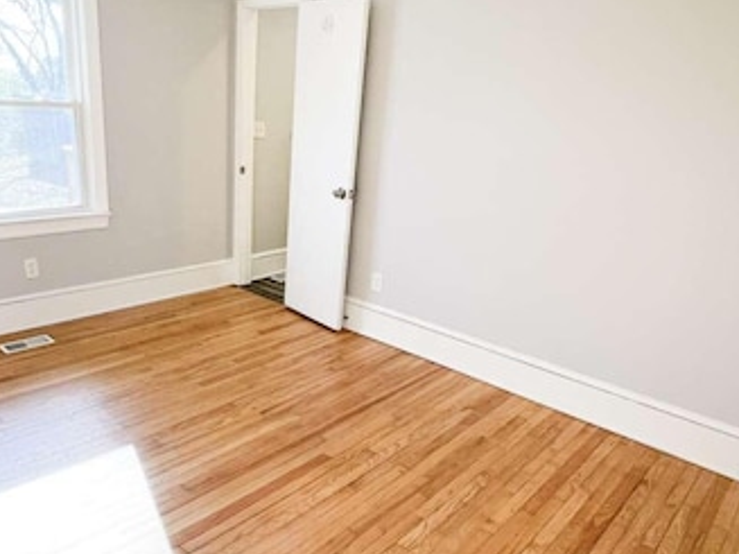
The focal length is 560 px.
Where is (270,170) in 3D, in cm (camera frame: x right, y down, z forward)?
(-89, -89, 478)

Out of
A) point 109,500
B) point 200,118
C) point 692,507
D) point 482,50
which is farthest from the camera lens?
point 200,118

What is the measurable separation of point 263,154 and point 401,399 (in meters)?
2.59

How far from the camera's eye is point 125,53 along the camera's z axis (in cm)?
358

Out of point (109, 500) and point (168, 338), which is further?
point (168, 338)

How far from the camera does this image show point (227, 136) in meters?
4.33

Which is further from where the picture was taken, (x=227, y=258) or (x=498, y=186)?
(x=227, y=258)

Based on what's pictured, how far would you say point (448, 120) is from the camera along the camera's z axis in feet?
10.8

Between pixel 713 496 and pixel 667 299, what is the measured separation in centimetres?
87

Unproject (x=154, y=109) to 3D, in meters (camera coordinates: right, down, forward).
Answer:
(-1.51, -1.14, 3.82)

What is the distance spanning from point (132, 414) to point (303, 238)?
5.95 ft

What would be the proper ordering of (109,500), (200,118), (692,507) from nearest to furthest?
(109,500)
(692,507)
(200,118)

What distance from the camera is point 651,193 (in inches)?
108

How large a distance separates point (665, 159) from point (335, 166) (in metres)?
1.83

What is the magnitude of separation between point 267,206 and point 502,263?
2.36 m

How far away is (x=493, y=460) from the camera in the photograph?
2.58m

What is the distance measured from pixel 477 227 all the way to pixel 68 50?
2703 millimetres

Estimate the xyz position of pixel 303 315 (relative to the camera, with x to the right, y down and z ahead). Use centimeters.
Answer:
(-52, 30, 409)

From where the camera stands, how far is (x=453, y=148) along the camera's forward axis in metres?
3.30

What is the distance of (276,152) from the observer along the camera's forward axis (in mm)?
4819

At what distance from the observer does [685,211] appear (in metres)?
2.66

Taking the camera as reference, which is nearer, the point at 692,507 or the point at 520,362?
the point at 692,507

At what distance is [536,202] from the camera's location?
3061mm
